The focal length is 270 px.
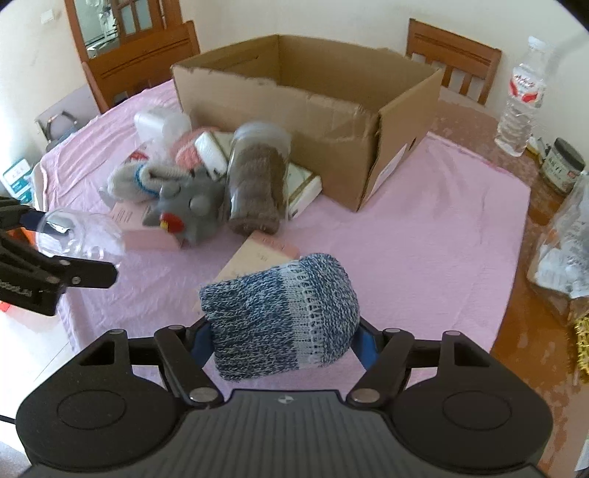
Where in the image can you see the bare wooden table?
(475, 120)

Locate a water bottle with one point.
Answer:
[521, 99]

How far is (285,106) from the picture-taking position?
0.20 meters

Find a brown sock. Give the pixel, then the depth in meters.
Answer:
(258, 177), 0.205 meters

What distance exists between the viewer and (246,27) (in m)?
1.22

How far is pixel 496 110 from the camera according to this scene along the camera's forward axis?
0.73 m

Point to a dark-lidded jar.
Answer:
(560, 166)

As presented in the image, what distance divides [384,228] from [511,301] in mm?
144

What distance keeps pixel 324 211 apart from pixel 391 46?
1133 mm

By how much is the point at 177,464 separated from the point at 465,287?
235 mm

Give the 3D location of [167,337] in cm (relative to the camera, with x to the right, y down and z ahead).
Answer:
(-4.0, 2.9, 8.5)

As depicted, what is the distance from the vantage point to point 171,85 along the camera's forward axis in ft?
1.63

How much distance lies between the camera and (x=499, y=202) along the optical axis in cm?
25.3

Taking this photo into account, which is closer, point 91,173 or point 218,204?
point 218,204

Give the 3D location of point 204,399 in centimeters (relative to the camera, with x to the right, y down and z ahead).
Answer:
(-1.9, 3.4, 5.4)

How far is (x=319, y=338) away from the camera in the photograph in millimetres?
108

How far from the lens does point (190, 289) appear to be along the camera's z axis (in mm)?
207

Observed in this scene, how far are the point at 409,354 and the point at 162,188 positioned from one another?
0.627 ft

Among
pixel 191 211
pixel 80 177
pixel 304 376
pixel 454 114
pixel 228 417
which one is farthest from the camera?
pixel 454 114

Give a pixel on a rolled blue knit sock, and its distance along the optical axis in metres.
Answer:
[279,312], 0.110 metres

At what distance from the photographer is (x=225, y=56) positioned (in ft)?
1.06
